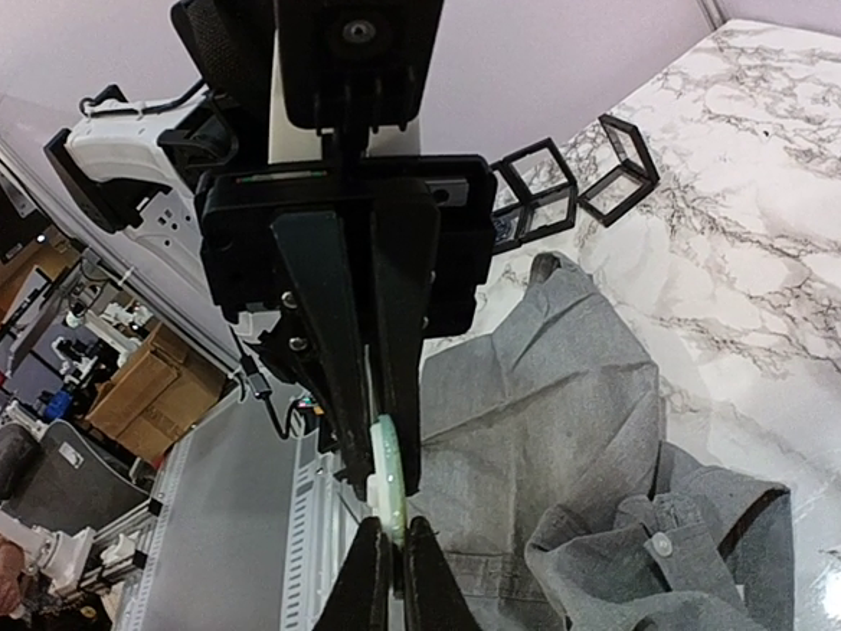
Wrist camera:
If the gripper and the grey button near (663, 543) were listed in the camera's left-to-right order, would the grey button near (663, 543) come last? yes
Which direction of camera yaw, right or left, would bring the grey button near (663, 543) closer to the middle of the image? right
